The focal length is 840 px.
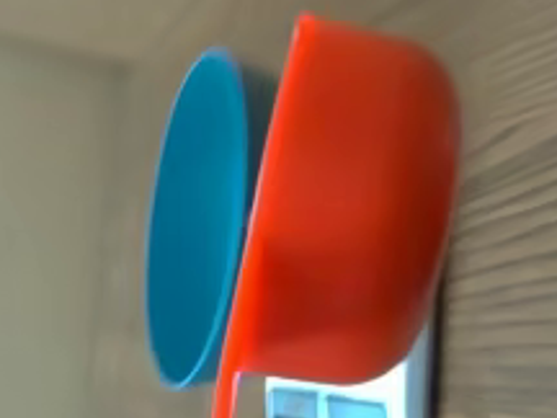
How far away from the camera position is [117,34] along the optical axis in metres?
1.057

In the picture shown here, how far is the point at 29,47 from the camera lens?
113.2 cm

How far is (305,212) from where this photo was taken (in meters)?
0.122

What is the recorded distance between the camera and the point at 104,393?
3.463ft

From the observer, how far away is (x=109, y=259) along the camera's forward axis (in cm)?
114.3

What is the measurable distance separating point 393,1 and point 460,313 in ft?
0.640

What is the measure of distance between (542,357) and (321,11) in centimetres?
32.6

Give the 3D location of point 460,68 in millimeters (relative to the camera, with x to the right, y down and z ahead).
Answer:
(85, -66, 400)

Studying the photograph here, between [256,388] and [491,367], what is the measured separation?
0.842ft

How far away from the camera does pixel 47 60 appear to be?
1.153m

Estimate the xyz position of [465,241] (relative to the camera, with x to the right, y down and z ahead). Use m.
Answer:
(0.083, 0.015, 0.376)

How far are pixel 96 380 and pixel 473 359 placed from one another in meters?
0.855

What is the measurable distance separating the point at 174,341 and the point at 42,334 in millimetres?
746

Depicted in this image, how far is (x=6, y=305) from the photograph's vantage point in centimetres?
112.0

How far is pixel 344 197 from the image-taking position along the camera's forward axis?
0.405 ft

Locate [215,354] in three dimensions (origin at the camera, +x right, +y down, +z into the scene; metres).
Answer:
(-0.028, 0.065, 0.369)

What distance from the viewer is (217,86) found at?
0.446 m
